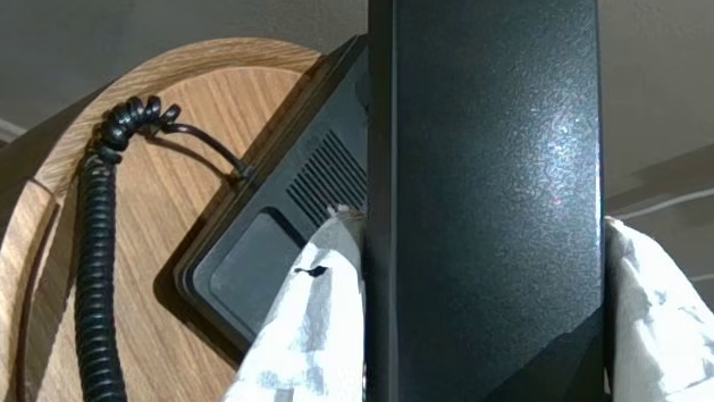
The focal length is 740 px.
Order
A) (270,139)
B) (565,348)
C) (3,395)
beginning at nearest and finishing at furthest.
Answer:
(565,348)
(3,395)
(270,139)

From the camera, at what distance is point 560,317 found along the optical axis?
0.323ft

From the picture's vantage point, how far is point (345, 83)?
453 millimetres

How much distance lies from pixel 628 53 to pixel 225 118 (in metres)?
0.357

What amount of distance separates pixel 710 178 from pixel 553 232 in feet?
2.540

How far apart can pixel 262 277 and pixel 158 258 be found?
0.176 ft

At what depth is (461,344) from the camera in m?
0.098

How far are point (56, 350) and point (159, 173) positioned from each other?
0.103m

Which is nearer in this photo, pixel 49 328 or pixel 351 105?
pixel 49 328

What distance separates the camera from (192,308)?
1.264ft

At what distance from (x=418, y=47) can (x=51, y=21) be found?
0.589 metres

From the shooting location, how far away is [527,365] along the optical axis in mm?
97

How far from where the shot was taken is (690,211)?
86.4cm

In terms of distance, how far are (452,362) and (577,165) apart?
3.2cm

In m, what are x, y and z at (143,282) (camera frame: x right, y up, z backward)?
(-0.103, -0.040, -0.371)

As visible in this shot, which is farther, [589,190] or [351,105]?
[351,105]

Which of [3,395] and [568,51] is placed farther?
[3,395]

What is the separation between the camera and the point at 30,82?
0.714 meters

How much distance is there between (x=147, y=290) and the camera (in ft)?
1.220

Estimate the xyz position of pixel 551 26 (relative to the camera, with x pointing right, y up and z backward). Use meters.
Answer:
(0.028, 0.024, -0.106)

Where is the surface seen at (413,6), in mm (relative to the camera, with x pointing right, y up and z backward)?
(8, 27, -106)

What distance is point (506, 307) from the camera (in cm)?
9.9

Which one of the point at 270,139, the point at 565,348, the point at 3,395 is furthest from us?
the point at 270,139
